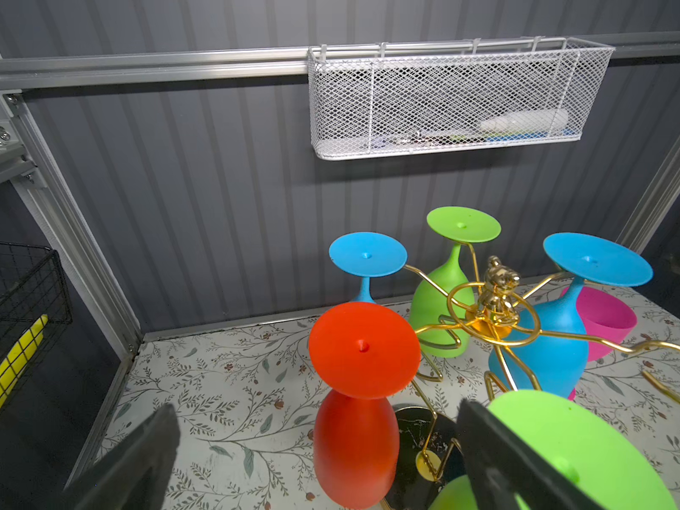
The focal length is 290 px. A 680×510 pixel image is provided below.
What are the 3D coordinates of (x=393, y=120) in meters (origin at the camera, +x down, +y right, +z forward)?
(-0.174, 0.073, 0.403)

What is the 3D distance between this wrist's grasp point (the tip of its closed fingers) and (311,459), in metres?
0.40

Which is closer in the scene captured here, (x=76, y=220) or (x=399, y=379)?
(x=399, y=379)

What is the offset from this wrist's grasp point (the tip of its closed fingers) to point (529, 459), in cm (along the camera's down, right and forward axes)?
(-0.5, 5.3, -2.2)

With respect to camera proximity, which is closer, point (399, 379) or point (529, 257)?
point (399, 379)

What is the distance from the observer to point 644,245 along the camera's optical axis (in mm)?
745

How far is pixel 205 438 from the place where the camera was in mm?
434

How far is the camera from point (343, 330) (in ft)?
0.69

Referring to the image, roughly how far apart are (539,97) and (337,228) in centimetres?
36.4

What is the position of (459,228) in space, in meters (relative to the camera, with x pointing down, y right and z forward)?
(-0.027, 0.131, 0.329)

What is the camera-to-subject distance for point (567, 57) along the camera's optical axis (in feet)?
1.25

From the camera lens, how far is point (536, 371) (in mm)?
319

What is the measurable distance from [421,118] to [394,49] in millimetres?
105

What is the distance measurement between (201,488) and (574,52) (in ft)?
2.38

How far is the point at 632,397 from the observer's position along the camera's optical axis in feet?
1.66

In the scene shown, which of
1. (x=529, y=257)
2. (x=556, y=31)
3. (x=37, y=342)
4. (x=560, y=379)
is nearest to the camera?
(x=37, y=342)

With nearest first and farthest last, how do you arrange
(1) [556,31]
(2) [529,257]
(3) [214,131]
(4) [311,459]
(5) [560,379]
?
(5) [560,379] → (4) [311,459] → (3) [214,131] → (1) [556,31] → (2) [529,257]

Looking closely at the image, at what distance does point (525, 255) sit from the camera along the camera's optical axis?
29.29 inches

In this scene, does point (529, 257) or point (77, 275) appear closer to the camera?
point (77, 275)

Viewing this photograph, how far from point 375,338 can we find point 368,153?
10.13 inches

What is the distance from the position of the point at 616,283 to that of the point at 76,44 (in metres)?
0.65

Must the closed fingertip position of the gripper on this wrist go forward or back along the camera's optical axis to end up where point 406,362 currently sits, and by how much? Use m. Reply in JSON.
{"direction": "forward", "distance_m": 0.096}

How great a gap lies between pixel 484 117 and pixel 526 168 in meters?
0.23

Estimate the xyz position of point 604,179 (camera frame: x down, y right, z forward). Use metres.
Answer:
(-0.153, 0.572, 0.667)

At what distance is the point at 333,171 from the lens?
52.5 cm

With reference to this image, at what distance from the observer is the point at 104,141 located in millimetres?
418

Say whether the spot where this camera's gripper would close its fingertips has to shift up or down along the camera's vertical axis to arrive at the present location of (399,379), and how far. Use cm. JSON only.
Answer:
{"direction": "down", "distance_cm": 2.1}
